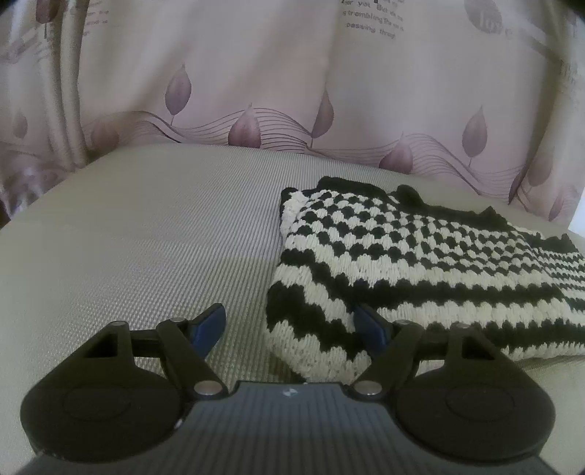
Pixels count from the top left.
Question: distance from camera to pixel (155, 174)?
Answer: The depth is 318 mm.

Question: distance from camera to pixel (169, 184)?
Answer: The depth is 294 mm.

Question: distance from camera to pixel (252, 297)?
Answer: The depth is 172 mm.

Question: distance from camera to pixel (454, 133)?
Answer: The depth is 357 mm.

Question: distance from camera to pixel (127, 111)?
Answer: The depth is 378 mm.

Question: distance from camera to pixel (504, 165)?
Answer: The depth is 363 mm.

